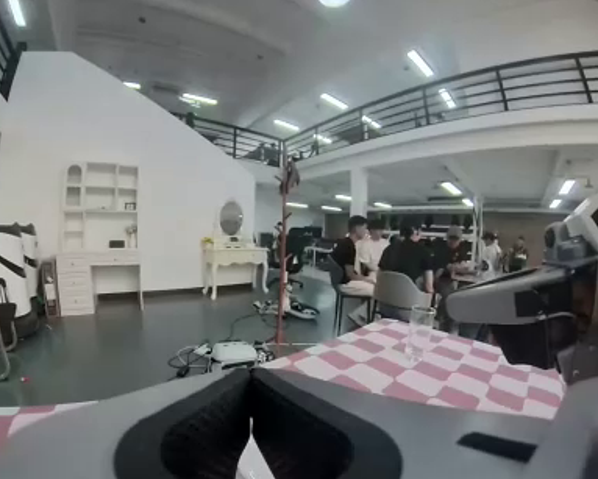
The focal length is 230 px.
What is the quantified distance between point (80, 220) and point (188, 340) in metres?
2.196

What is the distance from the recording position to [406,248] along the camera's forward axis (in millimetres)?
1855

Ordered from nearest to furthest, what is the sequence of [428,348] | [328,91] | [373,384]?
[373,384], [428,348], [328,91]

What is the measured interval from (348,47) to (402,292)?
18.813 feet

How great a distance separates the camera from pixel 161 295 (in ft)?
10.121

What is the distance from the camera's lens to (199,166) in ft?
11.229

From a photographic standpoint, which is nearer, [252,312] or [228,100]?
[252,312]

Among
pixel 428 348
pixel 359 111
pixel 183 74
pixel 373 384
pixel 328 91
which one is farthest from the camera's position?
pixel 328 91

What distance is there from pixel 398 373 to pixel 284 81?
7496 mm

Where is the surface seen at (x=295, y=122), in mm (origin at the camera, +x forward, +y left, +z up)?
(8584, 3, 4434)

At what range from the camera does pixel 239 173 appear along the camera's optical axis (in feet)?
13.099

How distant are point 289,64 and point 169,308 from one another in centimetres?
639.3

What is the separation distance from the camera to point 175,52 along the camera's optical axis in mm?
4572

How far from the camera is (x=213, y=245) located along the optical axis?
3.483 metres

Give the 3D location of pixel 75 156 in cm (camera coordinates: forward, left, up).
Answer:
(212.7, 279.6, 115.3)

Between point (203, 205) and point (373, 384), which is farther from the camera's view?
point (203, 205)

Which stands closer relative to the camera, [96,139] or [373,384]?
[373,384]

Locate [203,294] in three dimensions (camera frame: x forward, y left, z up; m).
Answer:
(3.475, 1.499, -0.876)

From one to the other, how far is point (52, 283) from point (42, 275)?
13.8 centimetres

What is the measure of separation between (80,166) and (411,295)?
3803 millimetres

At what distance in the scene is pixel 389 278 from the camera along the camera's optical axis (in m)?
1.771

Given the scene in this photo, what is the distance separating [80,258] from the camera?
75.55 inches

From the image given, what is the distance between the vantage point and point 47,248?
1907 millimetres
